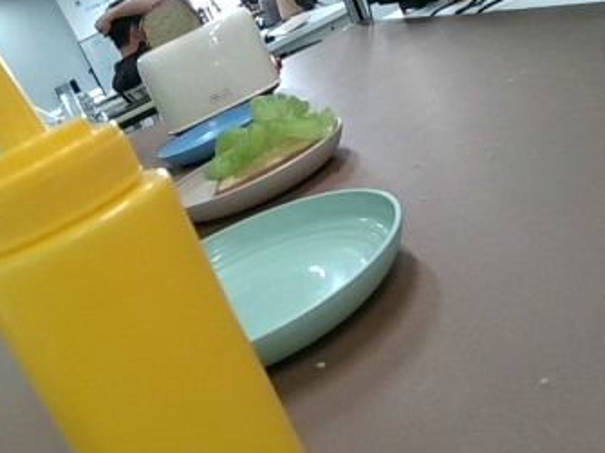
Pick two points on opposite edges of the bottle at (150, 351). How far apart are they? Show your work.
Real size ≈ 4.3 cm
Edges: (44, 403), (232, 311)
Size in pixels = sqrt((232 - 44)^2 + (403 - 311)^2) = 209 px
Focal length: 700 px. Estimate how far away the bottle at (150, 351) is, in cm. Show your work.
Depth = focal length * real size / size in pixels = 700 * 4.3 / 209 = 14.4 cm
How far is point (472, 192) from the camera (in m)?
0.433
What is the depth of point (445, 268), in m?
0.358
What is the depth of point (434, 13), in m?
1.332
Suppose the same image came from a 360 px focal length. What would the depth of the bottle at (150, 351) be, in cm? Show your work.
Depth = focal length * real size / size in pixels = 360 * 4.3 / 209 = 7.4 cm
